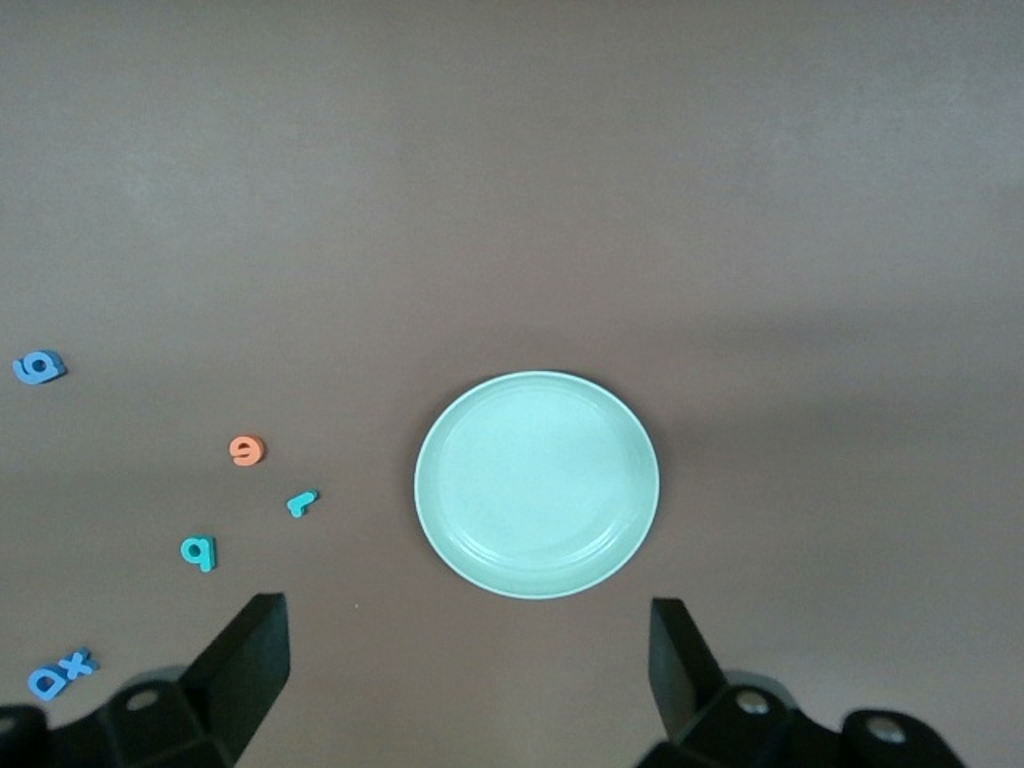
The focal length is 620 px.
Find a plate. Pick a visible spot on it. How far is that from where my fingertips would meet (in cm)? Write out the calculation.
Where the fingertips would meet: at (475, 612), depth ≈ 16.4 cm
Plate: at (538, 464), depth ≈ 52.0 cm
Ahead = object depth - fingertip depth = 52.0 - 16.4 = 35.6 cm
Right of the fingertips ≈ 3.0 cm
Down from the fingertips ≈ 0.6 cm
Total distance = √(ahead² + right² + down²) = √(35.6² + 3.0² + 0.6²) = 35.7 cm
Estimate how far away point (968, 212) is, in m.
0.47
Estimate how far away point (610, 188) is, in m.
0.47
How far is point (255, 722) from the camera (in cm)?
12.9
